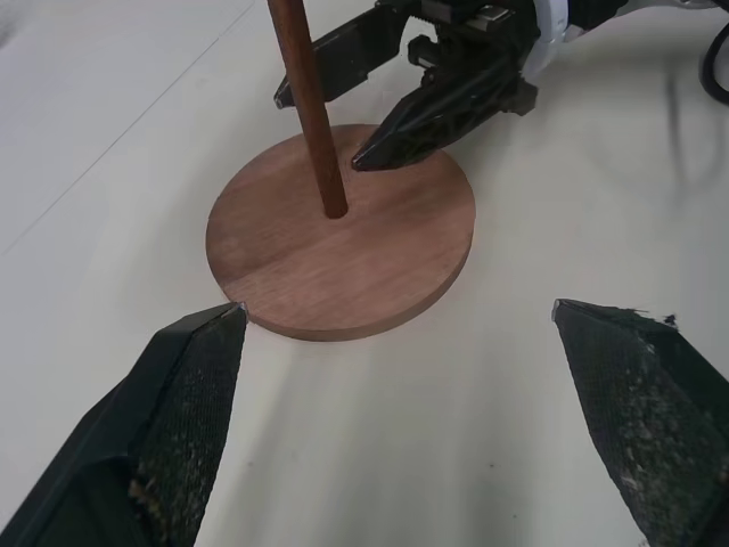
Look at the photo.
Input: Which is nearer to us in this shot, the spot at (228,23) or the pole at (308,101)?
Output: It looks like the pole at (308,101) is nearer.
Input: How far is the spot at (228,23) located from the pole at (308,101)? Give it in cm. Roughly is fine.
Output: ~28 cm
Input: What's the camera-distance offset of the spot at (518,47) beyond the spot at (128,409)? Give it in cm. Roughly is fine.
Output: 13 cm behind.
Input: Check: the spot at (353,348) nearer than 40 cm to camera? Yes or no?
Output: yes
Input: The spot at (502,433) vs the spot at (531,209), which is nearer the lens?
Output: Pretty sure it's the spot at (502,433).
Input: Quick one: depth of the spot at (415,263)? Give it in cm. Roughly is fine.
Output: About 21 cm.
